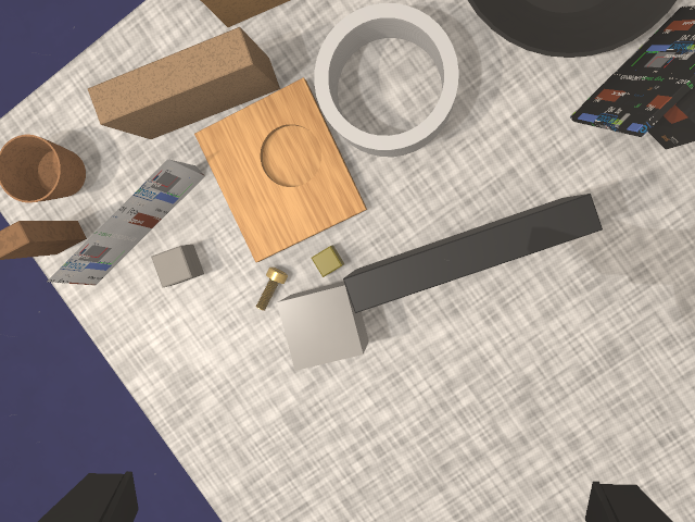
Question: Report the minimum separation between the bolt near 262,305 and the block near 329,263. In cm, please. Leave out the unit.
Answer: 2.3

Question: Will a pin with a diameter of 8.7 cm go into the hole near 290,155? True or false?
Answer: False

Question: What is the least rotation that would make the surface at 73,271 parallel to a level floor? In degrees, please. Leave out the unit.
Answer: 79

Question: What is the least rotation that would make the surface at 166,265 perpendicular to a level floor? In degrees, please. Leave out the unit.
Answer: 90

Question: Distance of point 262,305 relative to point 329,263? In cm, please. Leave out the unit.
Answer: 6.0

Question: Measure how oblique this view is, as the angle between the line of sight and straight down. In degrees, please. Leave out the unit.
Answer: 7

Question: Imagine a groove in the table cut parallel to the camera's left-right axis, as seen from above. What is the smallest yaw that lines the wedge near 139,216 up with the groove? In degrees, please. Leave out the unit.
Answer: 43

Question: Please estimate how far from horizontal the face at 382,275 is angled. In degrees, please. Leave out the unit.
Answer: 0

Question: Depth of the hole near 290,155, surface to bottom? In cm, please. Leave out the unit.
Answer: 0.7

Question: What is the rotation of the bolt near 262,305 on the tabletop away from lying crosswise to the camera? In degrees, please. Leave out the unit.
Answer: 63

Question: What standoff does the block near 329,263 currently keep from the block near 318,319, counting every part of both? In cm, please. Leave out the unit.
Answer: 0.7

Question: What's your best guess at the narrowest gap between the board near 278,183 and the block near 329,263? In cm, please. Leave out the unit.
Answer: 1.2

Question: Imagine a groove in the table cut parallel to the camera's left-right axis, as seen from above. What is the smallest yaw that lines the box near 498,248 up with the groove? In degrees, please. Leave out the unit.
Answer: 19

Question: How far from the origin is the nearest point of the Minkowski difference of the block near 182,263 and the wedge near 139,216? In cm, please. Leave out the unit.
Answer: 2.1

